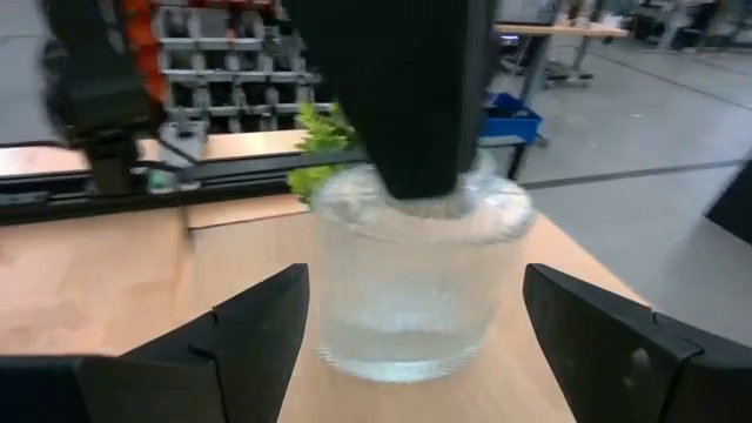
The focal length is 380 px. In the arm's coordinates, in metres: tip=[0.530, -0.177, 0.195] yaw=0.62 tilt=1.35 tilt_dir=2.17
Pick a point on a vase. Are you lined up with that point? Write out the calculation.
Vase: at (404, 282)
Spot straight below the gripper: (414, 278)
Offset right in the picture ≈ -0.002 m
Offset up in the picture ≈ 0.003 m
Picture right, in the arm's axes = (cos(yaw), sin(yaw)) = (cos(0.62), sin(0.62)) = (0.814, 0.581)
Picture up, in the arm's axes = (-sin(yaw), cos(yaw)) = (-0.581, 0.814)
Move = offset right · picture right + offset up · picture up = -0.002 · (0.814, 0.581) + 0.003 · (-0.581, 0.814) = (-0.003, 0.001) m
Goal = tip + move = (0.530, -0.177) + (-0.003, 0.001) = (0.527, -0.176) m
Length of the move = √((-0.003)² + 0.001²) = 0.003 m
Lined up (within 0.02 m)? 0.003 < 0.02, so yes
